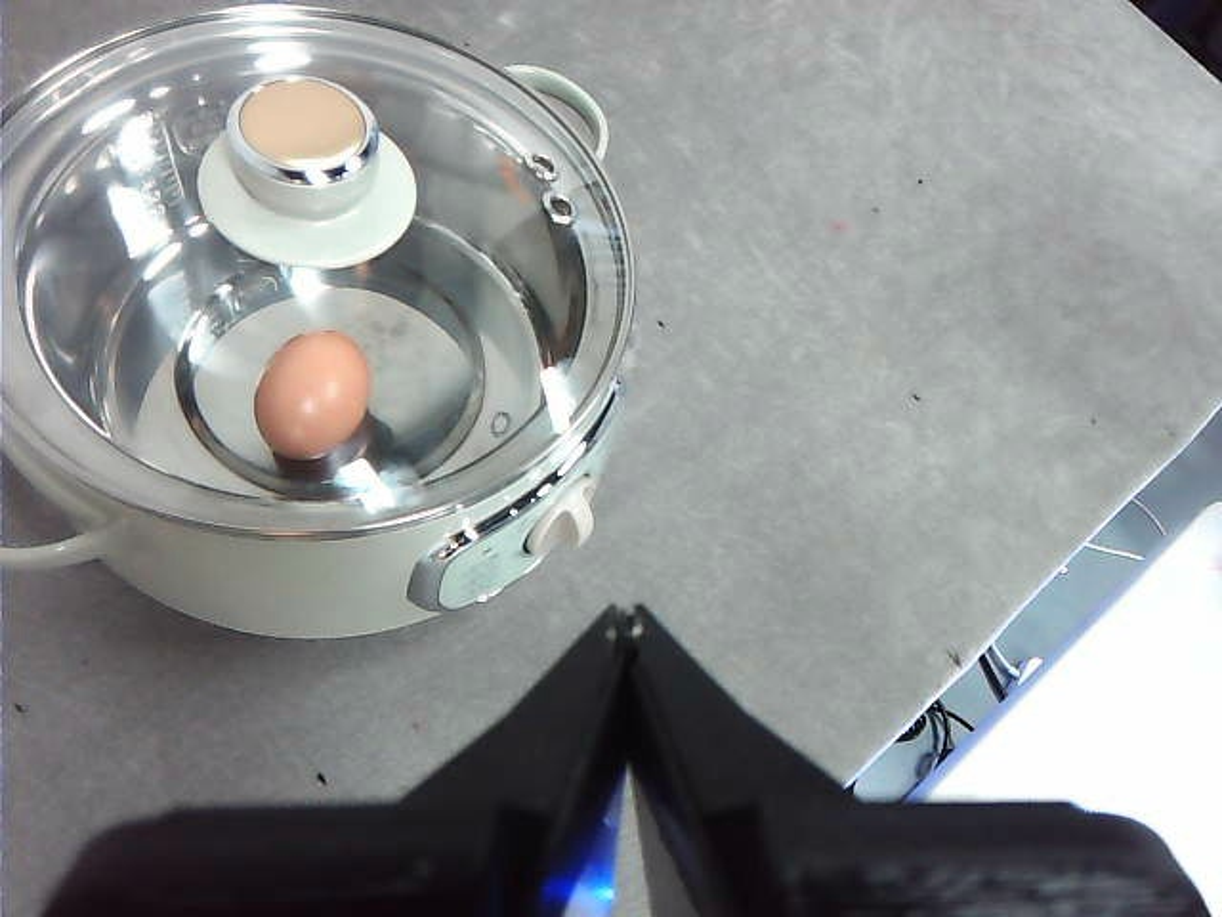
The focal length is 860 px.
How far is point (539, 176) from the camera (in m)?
0.377
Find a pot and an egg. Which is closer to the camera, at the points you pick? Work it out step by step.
Pot: at (401, 201), depth ≈ 29.8 cm
Egg: at (312, 396), depth ≈ 34.7 cm
Comparison: 29.8 < 34.7
Answer: pot
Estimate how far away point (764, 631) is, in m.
0.439
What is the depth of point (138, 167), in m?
0.346
